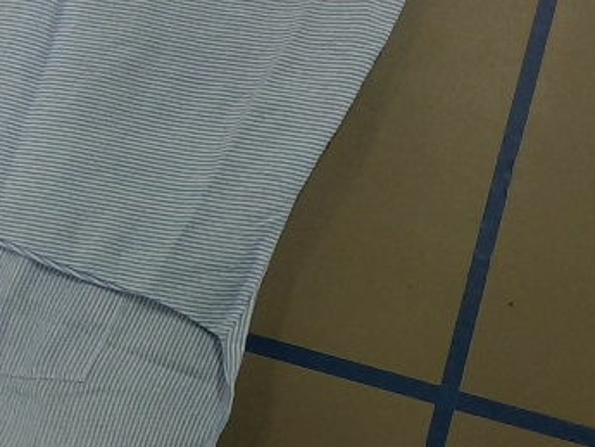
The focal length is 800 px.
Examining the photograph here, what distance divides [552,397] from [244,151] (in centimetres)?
21.0

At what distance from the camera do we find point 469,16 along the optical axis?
45.5 cm

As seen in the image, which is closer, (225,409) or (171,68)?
(225,409)

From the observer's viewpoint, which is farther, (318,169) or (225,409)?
(318,169)

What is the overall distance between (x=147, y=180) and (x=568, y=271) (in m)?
0.23

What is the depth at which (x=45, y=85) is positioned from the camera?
444 mm

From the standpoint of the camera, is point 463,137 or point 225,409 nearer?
point 225,409

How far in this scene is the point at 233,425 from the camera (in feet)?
1.38

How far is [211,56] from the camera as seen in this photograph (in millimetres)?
449

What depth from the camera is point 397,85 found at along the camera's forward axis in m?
0.45

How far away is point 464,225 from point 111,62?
21.5cm

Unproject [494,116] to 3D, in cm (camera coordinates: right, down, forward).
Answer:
(10.9, -5.9, 44.6)

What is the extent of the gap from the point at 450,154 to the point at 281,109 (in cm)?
9.6

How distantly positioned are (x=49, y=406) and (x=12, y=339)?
4.1 cm

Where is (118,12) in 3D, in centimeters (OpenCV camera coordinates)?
(-10.2, -11.9, 45.0)

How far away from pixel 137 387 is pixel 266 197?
0.12 metres

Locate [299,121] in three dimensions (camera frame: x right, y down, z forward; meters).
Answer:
(0.001, -0.055, 0.435)

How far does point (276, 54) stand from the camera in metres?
0.45

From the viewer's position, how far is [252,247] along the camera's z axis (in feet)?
1.38

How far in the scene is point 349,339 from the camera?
1.402ft

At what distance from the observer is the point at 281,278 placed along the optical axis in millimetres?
432
